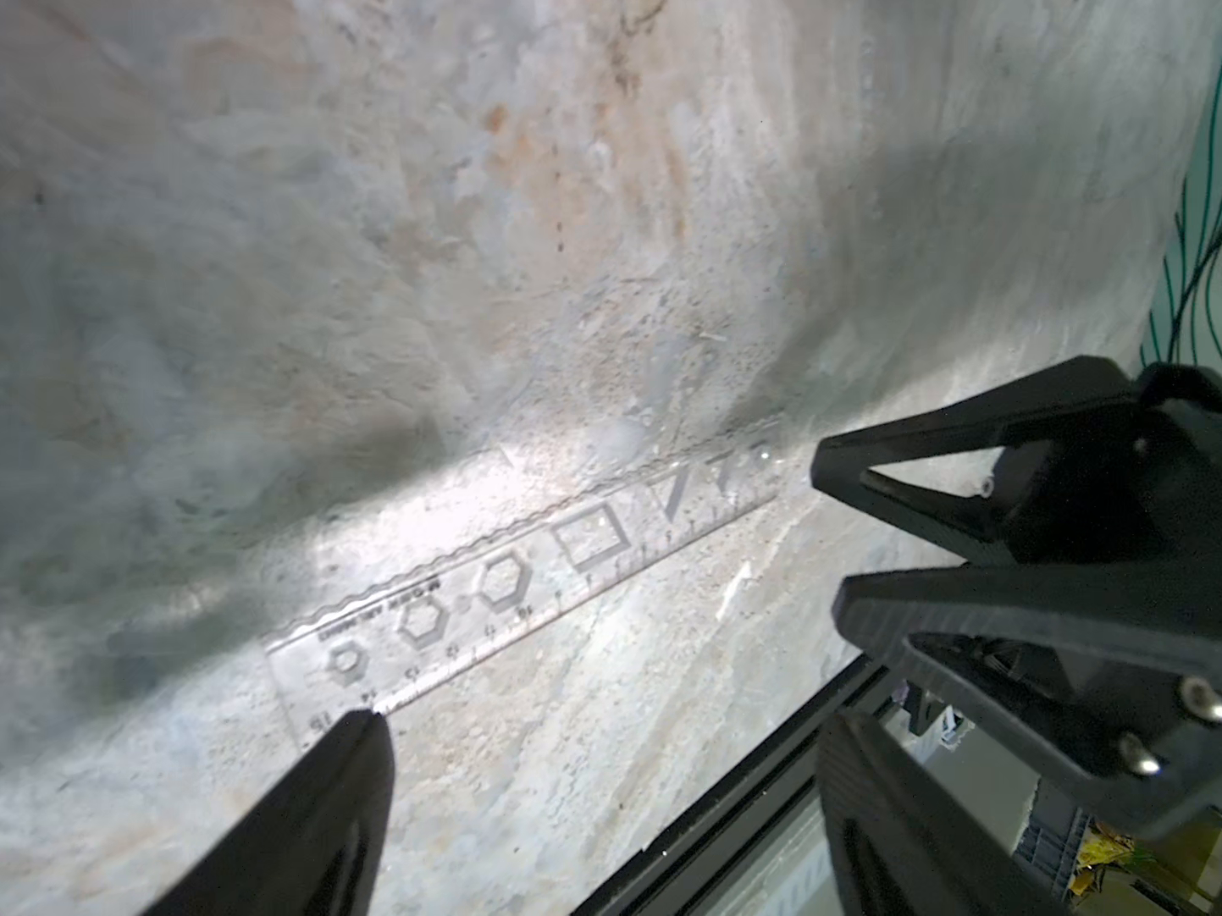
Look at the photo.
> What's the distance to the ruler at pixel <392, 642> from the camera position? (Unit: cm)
12.9 cm
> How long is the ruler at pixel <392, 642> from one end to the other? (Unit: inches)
6.1 in
